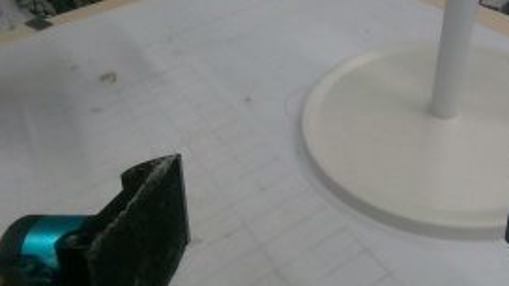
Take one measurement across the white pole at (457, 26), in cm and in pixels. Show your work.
Actual size ~ 1.7 cm
Edges: (442, 23), (472, 29)
Apparent size = sqrt((472 - 442)**2 + (29 - 23)**2) = 31 px
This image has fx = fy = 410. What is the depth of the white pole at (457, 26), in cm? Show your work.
Distance from the camera = focal length * actual size / apparent size = 410 * 1.7 / 31 = 22.5 cm
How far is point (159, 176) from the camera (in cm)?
8.7
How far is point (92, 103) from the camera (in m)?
0.369
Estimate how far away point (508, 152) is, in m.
0.260
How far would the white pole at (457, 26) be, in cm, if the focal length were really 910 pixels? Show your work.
Distance from the camera = focal length * actual size / apparent size = 910 * 1.7 / 31 = 49.9 cm
